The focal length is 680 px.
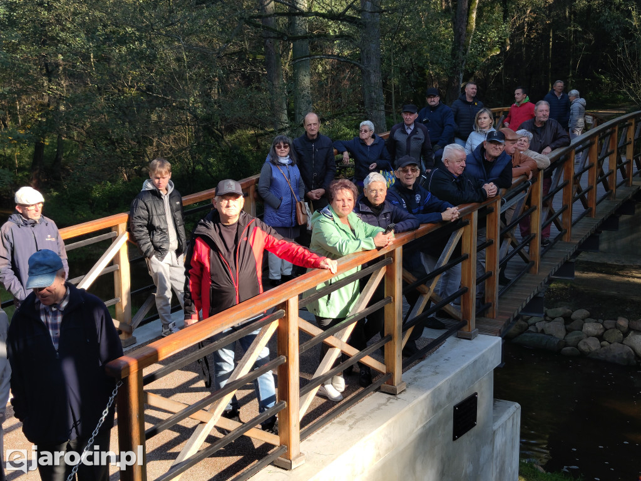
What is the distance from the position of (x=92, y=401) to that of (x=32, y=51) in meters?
18.9

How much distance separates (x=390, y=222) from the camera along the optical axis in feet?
15.7

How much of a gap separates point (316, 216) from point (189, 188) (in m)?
14.3

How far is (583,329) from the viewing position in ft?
53.0

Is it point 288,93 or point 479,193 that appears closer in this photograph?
point 479,193

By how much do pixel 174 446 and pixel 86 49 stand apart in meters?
14.7

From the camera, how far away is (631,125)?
10688 mm

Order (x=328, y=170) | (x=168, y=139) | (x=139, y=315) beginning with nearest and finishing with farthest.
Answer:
(x=139, y=315)
(x=328, y=170)
(x=168, y=139)

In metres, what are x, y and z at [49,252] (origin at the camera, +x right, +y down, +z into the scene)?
(-1.27, 0.06, 3.20)

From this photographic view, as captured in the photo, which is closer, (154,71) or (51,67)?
(154,71)

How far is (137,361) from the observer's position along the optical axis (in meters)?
2.75

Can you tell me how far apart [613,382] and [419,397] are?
11026 mm

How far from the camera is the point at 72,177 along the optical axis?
20797 millimetres

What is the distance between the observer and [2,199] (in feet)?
85.7

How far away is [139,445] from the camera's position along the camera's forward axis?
9.15 ft

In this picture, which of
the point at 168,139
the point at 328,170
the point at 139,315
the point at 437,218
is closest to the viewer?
the point at 437,218

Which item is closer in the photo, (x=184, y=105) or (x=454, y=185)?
(x=454, y=185)

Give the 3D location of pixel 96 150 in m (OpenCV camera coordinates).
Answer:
(-6.37, -2.55, 19.31)

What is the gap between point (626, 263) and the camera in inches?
682

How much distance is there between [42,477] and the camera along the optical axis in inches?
127

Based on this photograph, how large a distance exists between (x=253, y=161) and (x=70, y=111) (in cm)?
498

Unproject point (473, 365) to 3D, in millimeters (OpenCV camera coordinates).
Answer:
(1158, 945, 5145)

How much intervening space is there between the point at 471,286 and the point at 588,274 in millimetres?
14668
